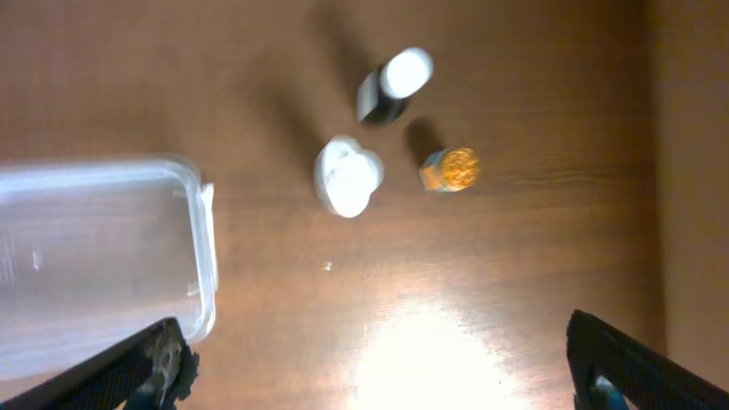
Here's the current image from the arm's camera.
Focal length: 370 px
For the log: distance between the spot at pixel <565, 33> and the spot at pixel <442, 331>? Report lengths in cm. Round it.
Around 39cm, point to point.
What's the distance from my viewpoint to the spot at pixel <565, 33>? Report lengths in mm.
I'd estimate 446mm.
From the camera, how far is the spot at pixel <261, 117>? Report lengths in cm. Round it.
Roughly 37cm.
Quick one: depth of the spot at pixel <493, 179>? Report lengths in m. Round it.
About 0.43m.
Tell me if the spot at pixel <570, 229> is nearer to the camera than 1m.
yes
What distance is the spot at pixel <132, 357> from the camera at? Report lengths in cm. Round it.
The camera is 7cm from the spot at pixel <132, 357>.
